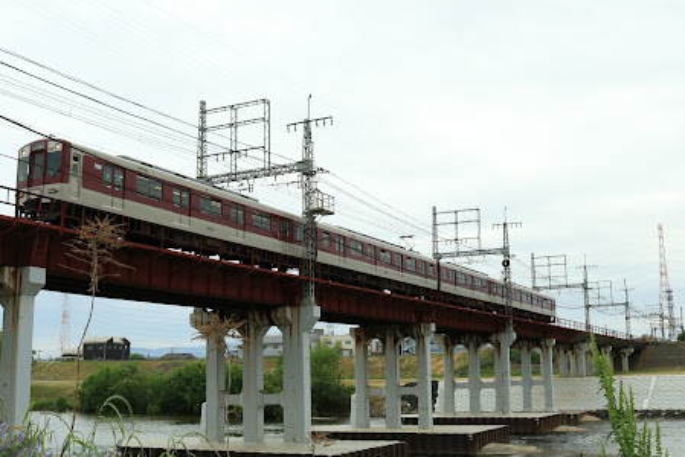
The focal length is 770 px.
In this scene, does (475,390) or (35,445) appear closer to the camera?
(35,445)

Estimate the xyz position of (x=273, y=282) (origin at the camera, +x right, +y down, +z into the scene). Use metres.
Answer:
(-3.20, 2.55, 36.38)

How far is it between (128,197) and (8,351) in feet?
30.3

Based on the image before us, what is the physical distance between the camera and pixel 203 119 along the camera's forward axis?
47.4 meters

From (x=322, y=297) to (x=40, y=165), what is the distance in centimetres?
1525

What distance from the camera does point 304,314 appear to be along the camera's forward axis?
3731 centimetres

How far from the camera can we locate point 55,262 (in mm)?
26284

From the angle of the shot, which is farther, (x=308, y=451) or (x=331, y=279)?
(x=331, y=279)

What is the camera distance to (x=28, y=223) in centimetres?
2465

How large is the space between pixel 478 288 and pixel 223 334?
192 feet

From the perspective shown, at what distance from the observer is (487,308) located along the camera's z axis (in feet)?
225

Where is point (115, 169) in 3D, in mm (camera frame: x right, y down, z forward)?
(-9112, -2358, 31541)

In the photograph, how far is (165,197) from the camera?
33.7 metres

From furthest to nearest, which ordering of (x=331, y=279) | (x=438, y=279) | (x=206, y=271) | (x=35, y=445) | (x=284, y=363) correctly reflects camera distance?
(x=438, y=279)
(x=331, y=279)
(x=284, y=363)
(x=206, y=271)
(x=35, y=445)

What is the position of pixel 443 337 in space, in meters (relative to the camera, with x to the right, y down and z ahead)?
(8.99, 9.74, 68.20)

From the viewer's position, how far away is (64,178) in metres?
30.1

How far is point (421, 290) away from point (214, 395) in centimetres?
2288

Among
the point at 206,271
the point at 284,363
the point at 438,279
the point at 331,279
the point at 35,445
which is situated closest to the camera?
the point at 35,445

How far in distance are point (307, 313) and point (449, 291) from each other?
2503cm

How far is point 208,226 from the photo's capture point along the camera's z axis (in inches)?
1399

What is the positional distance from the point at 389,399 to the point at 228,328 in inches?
1773

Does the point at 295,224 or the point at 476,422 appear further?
the point at 476,422

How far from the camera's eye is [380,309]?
45.7m
